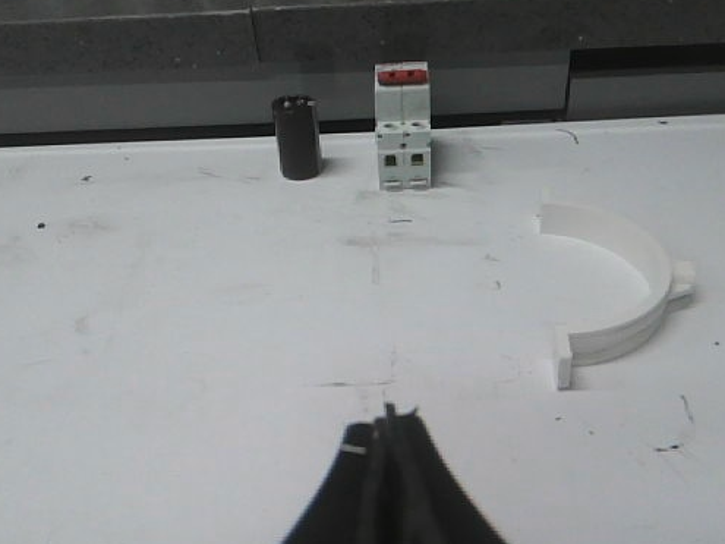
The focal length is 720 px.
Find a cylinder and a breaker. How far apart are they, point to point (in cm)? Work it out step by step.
Cylinder: at (293, 112), depth ≈ 47.6 cm
Breaker: at (403, 93), depth ≈ 45.6 cm
Gap across the image ≈ 7.2 cm
Depth gap = 47.6 - 45.6 = 2.0 cm
Distance = √(gap across the image² + depth gap²) = √(7.2² + 2.0²) = 7.5 cm
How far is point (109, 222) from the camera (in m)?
0.475
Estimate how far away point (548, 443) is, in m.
0.303
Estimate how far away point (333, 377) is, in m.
0.343
